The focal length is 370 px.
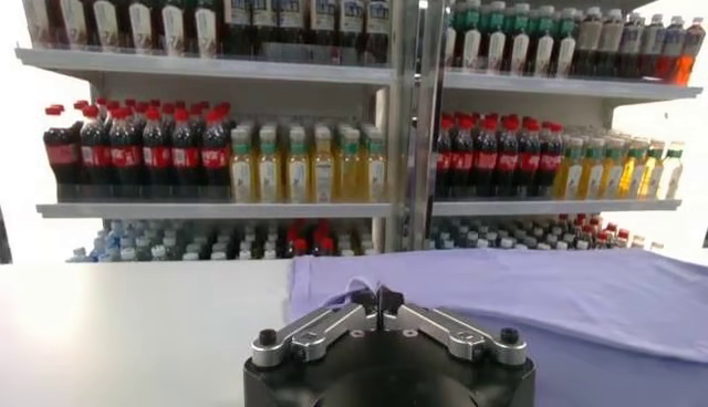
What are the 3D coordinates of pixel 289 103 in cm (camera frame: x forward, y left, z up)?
(125.9, 22.4, 36.5)

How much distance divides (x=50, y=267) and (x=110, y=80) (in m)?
0.979

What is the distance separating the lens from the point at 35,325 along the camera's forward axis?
0.322m

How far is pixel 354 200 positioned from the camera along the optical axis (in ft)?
3.378

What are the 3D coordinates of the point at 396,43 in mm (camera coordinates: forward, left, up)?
(976, -114, 444)

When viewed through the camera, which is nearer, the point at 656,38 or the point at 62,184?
the point at 62,184

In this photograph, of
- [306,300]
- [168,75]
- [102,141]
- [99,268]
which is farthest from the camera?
[168,75]

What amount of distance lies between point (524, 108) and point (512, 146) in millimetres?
437

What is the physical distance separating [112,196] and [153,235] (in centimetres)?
18.3

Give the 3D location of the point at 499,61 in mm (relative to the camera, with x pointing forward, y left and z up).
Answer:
(1026, -411, 418)

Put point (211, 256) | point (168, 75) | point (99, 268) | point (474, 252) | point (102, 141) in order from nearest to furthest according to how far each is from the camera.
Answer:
point (99, 268)
point (474, 252)
point (102, 141)
point (211, 256)
point (168, 75)

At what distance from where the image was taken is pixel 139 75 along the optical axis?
1163mm

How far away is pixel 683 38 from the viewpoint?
1.089 metres

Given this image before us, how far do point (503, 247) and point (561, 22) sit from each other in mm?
671

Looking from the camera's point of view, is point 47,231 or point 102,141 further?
point 47,231

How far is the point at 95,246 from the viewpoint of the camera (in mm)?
1056

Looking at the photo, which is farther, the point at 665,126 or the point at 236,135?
the point at 665,126

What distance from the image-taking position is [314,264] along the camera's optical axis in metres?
0.447

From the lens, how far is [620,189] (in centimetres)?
116.2

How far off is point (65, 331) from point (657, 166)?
1492 millimetres

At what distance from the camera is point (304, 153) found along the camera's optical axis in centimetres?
98.2

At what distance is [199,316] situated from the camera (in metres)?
0.345

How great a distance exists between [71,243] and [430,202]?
107.1 centimetres
